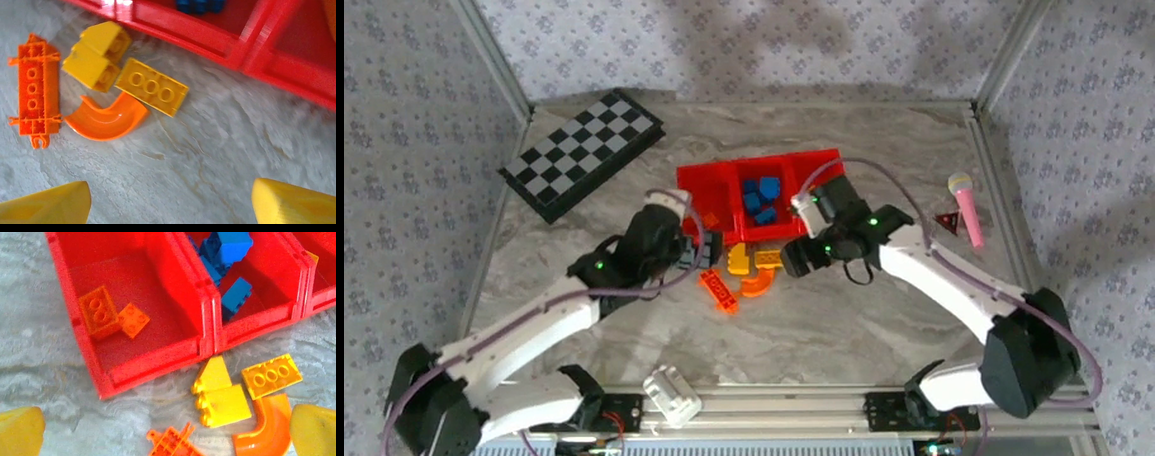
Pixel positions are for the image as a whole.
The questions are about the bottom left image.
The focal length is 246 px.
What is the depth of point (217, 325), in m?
0.240
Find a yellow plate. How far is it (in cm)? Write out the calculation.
Position in the image: (272, 376)
Endpoints: (267, 362), (277, 390)
Apparent size = √((277 - 267)² + (390 - 362)²) = 30 px
Actual size ≈ 3.2 cm
Distance from the camera = focal length · actual size / apparent size = 246 · 3.2 / 30 = 26.2 cm
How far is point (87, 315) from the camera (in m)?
0.258
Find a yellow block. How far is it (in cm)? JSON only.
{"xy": [225, 406], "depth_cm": 23.2}
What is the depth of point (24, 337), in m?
0.262
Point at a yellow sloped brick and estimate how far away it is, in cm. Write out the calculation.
Position in the image: (213, 375)
Endpoints: (206, 363), (212, 390)
Apparent size = √((212 - 206)² + (390 - 363)²) = 28 px
Actual size ≈ 2.7 cm
Distance from the camera = focal length · actual size / apparent size = 246 · 2.7 / 28 = 23.7 cm
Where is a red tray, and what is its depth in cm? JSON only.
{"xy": [146, 373], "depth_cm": 23.2}
